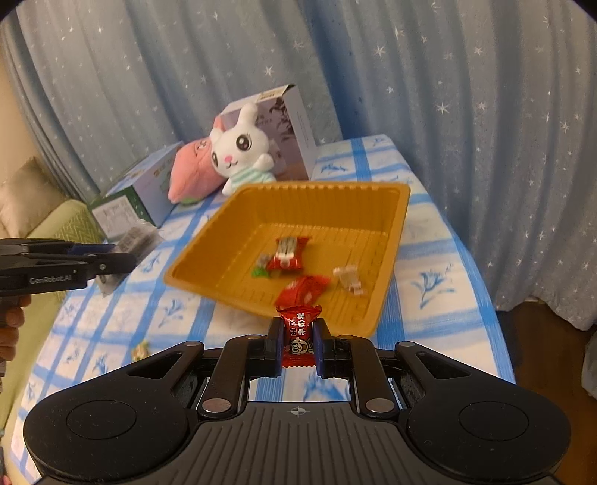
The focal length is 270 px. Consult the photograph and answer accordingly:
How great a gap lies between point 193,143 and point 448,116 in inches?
23.99

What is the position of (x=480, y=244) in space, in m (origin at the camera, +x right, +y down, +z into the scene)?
(0.546, -0.043, 0.705)

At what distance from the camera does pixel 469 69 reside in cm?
41.1

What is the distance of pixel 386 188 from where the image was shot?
0.331m

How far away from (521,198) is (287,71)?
2.341ft

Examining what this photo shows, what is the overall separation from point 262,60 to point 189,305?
0.558m

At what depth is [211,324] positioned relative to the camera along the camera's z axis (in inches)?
13.74

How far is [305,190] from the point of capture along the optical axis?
0.390m

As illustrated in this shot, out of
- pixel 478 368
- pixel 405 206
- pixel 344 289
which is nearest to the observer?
pixel 478 368

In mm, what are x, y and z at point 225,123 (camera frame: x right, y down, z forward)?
(-139, -262, 488)

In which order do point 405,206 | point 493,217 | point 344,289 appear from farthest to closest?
point 493,217, point 344,289, point 405,206

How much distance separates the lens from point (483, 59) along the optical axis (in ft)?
1.214

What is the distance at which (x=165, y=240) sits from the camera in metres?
0.545

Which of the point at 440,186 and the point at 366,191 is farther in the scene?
the point at 440,186

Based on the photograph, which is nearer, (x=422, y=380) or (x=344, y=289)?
(x=422, y=380)

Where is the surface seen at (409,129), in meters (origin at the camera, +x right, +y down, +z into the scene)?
(0.275, -0.315, 0.595)

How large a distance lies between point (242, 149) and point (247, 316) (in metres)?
0.276

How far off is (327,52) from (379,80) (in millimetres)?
145

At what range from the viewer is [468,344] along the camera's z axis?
227mm

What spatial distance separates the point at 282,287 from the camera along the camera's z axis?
353 millimetres

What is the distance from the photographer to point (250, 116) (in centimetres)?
44.4

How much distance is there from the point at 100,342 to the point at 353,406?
489 millimetres
